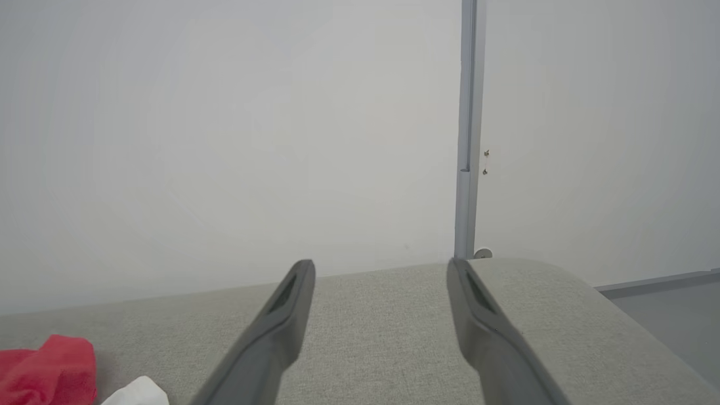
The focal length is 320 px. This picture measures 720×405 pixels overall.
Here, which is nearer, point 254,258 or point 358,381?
point 358,381

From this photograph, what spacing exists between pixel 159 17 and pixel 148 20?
17mm

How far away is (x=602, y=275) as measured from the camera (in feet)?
2.63

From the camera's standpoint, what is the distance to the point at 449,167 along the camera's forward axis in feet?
2.02

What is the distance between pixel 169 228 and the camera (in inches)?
23.47

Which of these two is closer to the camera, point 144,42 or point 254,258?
point 144,42

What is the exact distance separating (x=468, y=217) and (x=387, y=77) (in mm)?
344

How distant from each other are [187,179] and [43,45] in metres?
0.28

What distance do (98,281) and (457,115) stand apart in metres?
0.73

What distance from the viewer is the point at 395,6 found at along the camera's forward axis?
1.712ft

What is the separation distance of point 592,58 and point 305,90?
569 mm

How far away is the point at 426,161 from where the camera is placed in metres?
0.61

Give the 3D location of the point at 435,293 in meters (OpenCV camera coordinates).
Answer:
(0.099, 0.120, 0.420)

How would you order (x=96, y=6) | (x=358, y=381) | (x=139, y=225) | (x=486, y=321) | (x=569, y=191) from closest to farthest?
(x=486, y=321) < (x=358, y=381) < (x=96, y=6) < (x=139, y=225) < (x=569, y=191)

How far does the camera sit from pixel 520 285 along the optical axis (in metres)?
0.43

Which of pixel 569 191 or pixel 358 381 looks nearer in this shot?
pixel 358 381

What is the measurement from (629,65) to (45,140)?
1.08 m

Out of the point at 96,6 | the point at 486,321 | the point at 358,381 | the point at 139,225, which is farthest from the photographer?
the point at 139,225

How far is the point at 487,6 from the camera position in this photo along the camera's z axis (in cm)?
57.0

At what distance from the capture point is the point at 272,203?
0.60m

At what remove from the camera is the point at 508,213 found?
718 mm

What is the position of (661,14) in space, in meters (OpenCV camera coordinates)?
(0.613, -0.383, 0.617)

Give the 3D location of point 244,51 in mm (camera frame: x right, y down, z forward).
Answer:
(-180, -235, 519)
